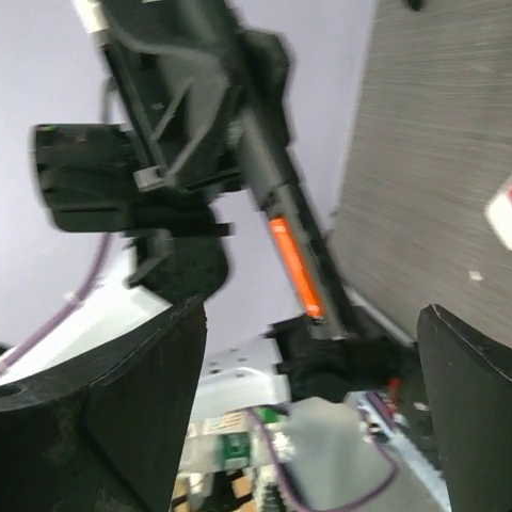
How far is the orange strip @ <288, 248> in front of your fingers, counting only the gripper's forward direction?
3 cm.
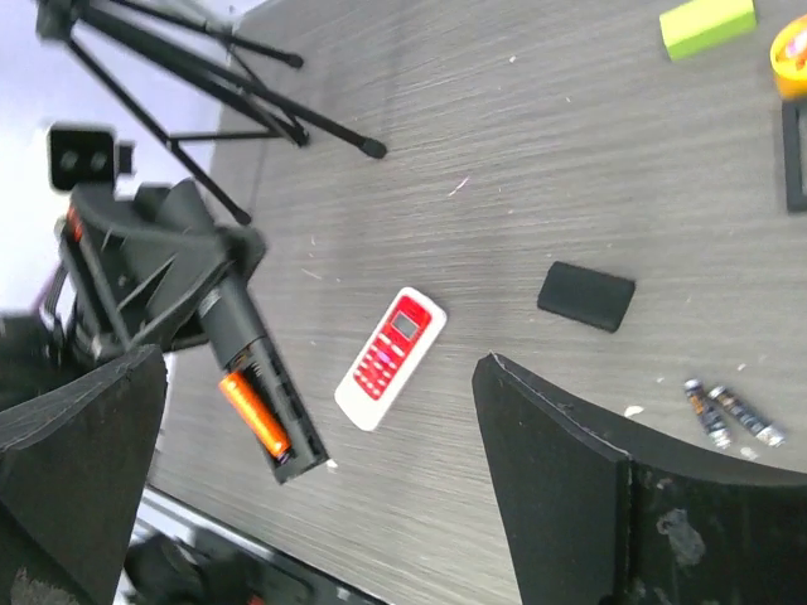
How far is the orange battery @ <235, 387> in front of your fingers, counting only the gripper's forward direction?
5 cm.
